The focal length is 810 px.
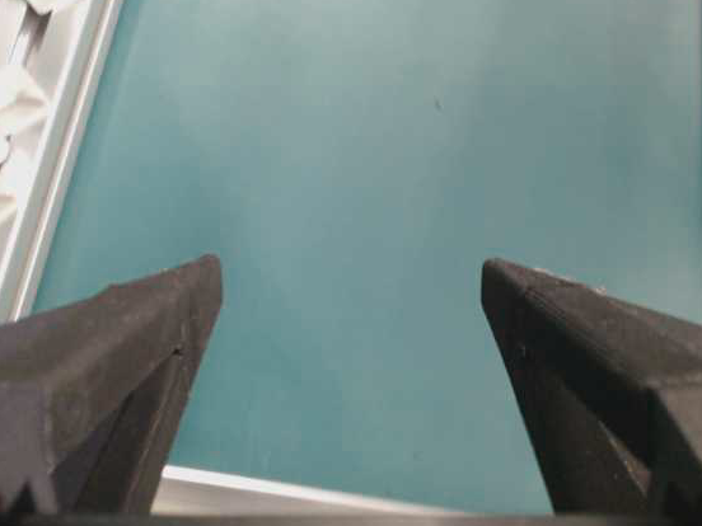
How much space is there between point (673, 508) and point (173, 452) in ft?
0.581

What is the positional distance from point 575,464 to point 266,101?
0.192m

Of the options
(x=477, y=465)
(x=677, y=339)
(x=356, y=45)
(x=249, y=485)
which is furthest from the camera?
(x=356, y=45)

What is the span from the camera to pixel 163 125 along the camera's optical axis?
0.280m

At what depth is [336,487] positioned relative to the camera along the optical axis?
0.245 meters

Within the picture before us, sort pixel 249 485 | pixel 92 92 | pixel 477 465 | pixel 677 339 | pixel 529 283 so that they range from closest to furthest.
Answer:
pixel 677 339 < pixel 529 283 < pixel 249 485 < pixel 477 465 < pixel 92 92

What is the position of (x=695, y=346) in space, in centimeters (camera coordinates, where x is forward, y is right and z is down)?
(10.8, 4.6, 1.1)

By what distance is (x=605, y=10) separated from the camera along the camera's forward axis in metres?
0.309

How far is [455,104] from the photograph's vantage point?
29.1 cm

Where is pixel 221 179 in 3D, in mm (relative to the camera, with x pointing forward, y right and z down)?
(275, -44, -28)

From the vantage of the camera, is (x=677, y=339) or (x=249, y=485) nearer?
(x=677, y=339)

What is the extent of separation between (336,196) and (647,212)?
0.355 ft

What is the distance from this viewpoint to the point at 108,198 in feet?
0.883

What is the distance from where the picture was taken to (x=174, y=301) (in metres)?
0.131

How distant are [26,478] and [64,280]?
18.1 cm

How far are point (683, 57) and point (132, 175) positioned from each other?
20.7 centimetres

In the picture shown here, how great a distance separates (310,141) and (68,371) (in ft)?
0.650

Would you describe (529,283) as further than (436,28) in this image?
No

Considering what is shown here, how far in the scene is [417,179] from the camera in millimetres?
280

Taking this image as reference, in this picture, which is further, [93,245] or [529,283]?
[93,245]

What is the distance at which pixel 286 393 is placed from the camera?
0.253 metres

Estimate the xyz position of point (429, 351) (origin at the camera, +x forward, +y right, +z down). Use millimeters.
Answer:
(261, 25, 28)

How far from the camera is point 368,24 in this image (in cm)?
29.9
